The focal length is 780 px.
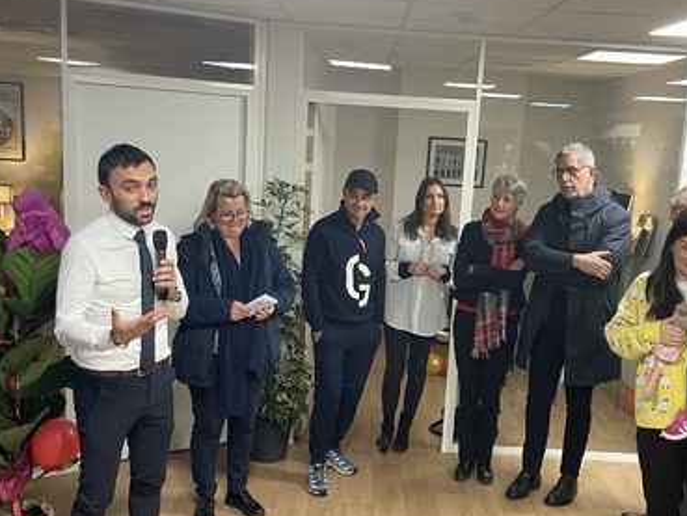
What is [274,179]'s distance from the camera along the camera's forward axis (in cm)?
469

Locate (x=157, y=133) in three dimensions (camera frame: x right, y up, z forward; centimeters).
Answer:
(-103, 69, 447)

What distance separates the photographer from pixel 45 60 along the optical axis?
4.11 m

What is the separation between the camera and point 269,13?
14.4 feet

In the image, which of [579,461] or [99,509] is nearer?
[99,509]

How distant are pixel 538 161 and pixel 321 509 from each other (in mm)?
2420

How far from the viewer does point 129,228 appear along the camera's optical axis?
286 cm

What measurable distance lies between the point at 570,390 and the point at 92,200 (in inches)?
109

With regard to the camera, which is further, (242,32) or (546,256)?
(242,32)

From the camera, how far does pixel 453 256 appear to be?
177 inches

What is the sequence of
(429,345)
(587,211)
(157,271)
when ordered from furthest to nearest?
(429,345), (587,211), (157,271)

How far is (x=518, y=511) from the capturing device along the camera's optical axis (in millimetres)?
4072

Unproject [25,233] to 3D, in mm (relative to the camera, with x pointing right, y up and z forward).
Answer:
(-1268, 94, 3217)

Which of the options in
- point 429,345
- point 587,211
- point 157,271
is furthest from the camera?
point 429,345

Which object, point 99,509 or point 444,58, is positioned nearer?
point 99,509

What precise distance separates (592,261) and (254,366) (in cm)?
170

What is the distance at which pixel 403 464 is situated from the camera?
4629mm

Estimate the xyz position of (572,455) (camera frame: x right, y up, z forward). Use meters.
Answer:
(1.25, -1.08, 4.16)

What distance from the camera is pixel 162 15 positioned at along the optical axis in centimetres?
442

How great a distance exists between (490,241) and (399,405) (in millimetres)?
1621

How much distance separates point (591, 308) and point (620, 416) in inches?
56.4

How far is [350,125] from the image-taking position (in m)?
4.87

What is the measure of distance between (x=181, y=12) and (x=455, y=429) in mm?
2932
